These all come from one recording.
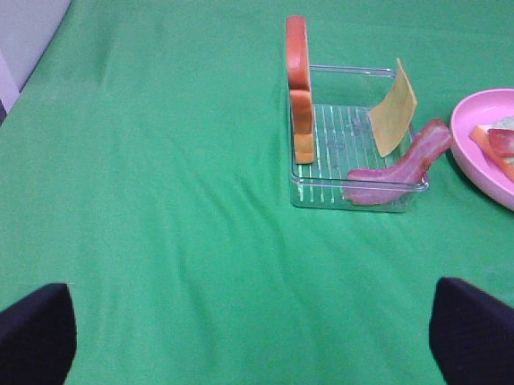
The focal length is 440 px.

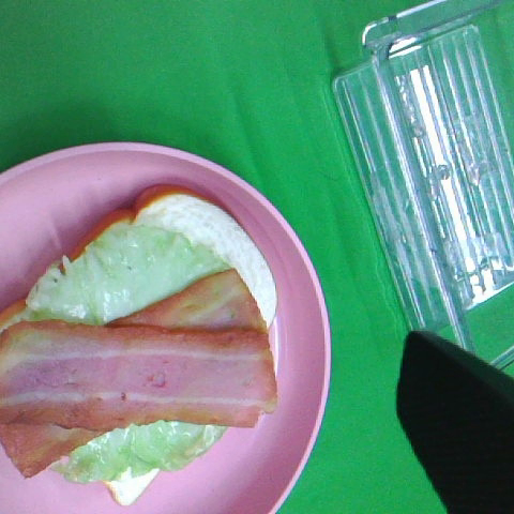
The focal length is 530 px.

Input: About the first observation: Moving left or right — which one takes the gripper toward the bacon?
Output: right
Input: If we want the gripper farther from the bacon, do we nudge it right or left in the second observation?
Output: right
